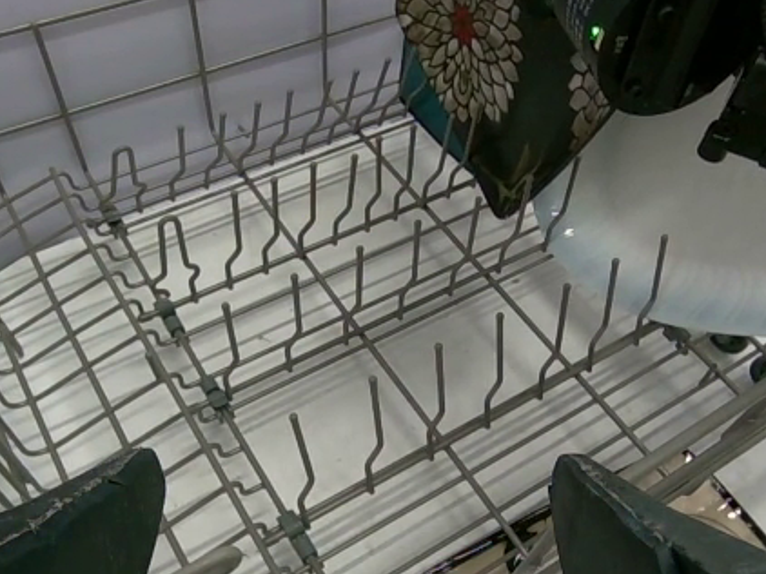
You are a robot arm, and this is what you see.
- What's the remaining forward stroke to the white plate near x=765, y=262?
- 9.6 in
- How far should the hand move laterally to line up with the white plate near x=765, y=262?
- right: 9.2 in
